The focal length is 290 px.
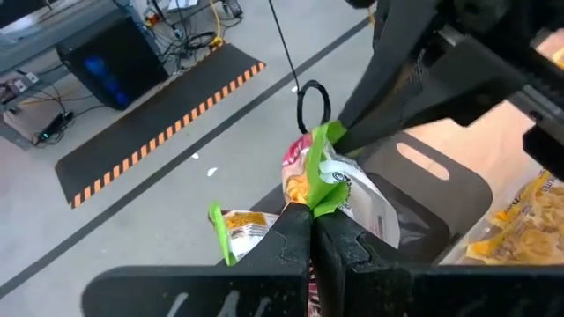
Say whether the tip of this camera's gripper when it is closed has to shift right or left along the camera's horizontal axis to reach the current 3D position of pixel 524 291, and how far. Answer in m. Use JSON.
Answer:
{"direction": "right", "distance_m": 0.021}

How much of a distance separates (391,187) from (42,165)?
2.292m

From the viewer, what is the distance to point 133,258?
129.1 cm

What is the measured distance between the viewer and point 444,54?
5.18 inches

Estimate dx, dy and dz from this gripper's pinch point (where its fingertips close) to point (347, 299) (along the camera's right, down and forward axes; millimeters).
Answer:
(4, 11, -47)

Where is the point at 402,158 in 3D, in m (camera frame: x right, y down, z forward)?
(0.144, -0.003, 0.346)

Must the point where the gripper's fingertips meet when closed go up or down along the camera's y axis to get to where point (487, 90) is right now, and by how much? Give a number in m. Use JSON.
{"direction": "up", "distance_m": 0.049}

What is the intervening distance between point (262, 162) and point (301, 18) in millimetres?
1364

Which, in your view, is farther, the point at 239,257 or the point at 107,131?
the point at 107,131

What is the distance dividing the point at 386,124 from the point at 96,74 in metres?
2.144

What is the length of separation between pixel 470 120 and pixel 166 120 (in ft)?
6.216

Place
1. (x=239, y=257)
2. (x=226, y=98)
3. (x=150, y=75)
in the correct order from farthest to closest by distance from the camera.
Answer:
(x=150, y=75)
(x=226, y=98)
(x=239, y=257)

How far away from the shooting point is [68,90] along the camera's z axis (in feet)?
6.864

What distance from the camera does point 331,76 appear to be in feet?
5.657

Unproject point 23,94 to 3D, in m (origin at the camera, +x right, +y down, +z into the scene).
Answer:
(-1.794, -0.457, 1.942)

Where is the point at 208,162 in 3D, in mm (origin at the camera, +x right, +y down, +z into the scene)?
(-407, 7, 1534)

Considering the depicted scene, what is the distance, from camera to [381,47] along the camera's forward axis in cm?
13.2

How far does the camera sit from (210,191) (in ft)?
4.656

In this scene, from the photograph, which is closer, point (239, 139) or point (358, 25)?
point (239, 139)

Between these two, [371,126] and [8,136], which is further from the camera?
[8,136]

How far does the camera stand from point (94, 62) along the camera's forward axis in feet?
5.774

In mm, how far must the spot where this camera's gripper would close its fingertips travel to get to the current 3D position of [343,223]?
30

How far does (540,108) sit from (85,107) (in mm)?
2570

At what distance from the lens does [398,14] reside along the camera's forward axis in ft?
0.413

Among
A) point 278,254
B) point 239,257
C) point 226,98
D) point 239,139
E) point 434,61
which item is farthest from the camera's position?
point 226,98

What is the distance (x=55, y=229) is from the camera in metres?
1.503

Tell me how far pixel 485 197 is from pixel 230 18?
258.2 centimetres
